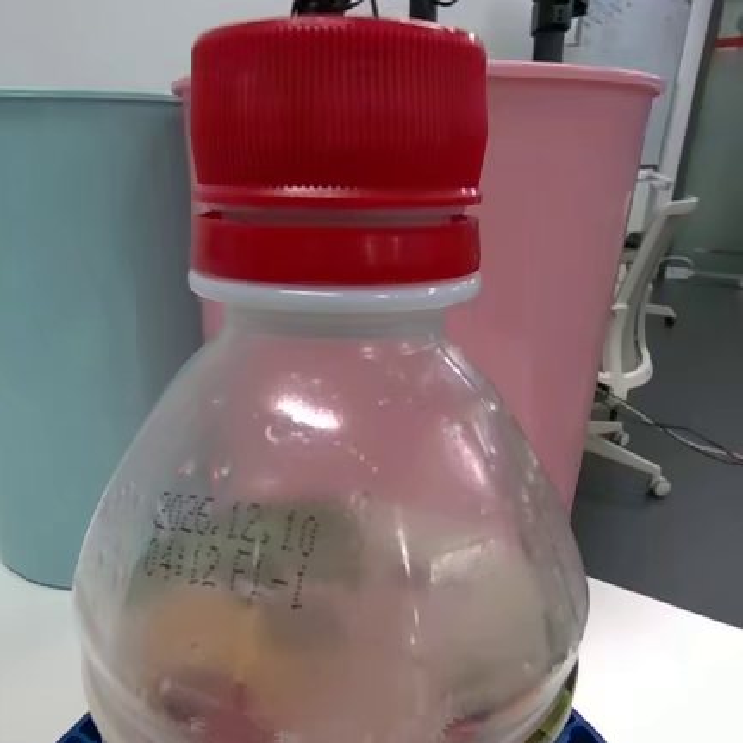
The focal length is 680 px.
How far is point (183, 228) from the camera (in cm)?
28.0
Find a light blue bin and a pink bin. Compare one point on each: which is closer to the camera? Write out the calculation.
Light blue bin: at (56, 314), depth ~ 27.5 cm
Pink bin: at (571, 261), depth ~ 19.5 cm
Comparison: 19.5 < 27.5
Closer: pink bin
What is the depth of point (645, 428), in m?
2.745
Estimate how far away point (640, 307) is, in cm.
209.2
